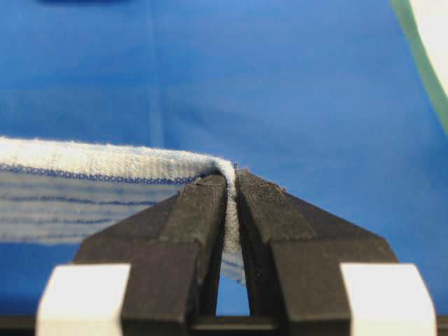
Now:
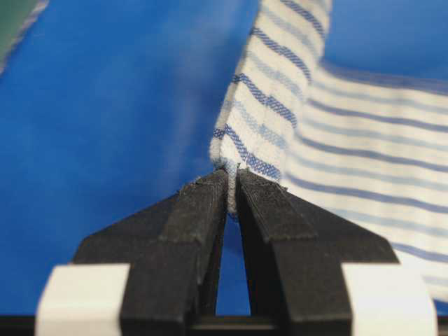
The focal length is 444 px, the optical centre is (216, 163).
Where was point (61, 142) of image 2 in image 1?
out of view
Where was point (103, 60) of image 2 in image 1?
out of view
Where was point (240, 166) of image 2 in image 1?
moved
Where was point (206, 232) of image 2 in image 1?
on the gripper
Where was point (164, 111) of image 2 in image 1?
out of view
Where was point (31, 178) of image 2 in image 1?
out of view
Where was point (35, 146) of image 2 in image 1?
out of view
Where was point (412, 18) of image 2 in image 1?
out of view
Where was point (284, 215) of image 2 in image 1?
on the gripper
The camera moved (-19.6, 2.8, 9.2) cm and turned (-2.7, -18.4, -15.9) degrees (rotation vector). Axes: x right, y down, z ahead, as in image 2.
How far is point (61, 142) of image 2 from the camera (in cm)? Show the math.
Same point in image 1: out of view, so can't triangulate
Depth ≈ 29.8 cm
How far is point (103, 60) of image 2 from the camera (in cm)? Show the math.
Same point in image 1: out of view, so can't triangulate
Depth ≈ 32.5 cm
